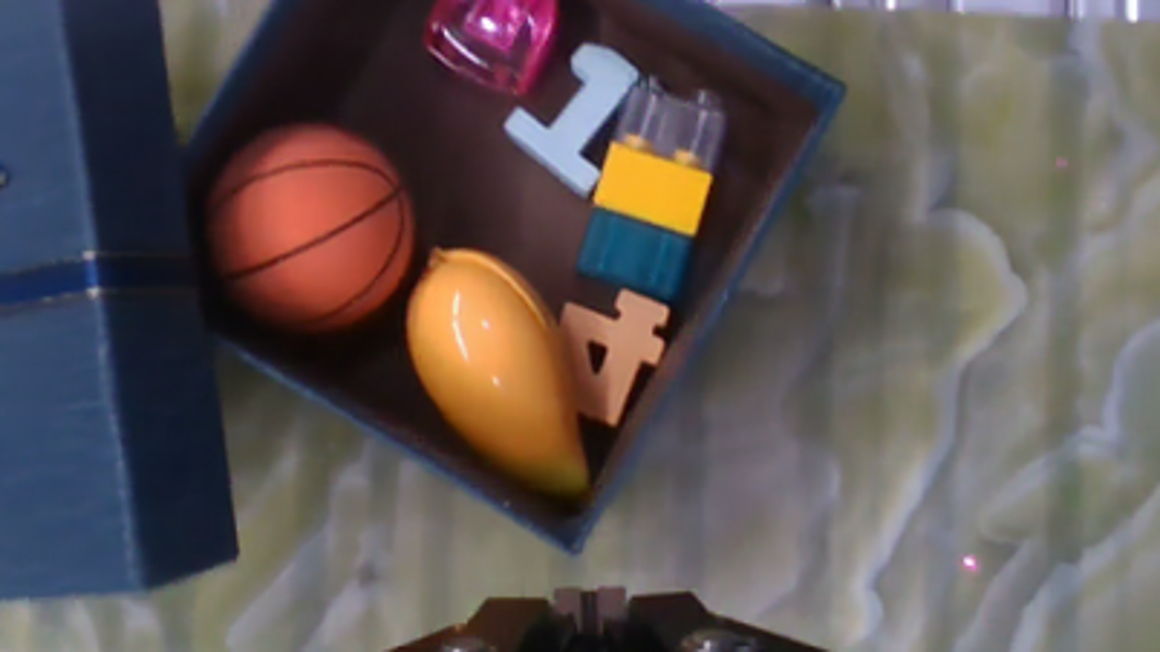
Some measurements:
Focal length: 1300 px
If the yellow block at (653,188) were pushed toward the left edge of the photo, would it get horizontally farther from the orange basketball?

no

Knock the orange basketball into the yellow-orange toy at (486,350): which way does the yellow-orange toy go on camera, left or right?

right

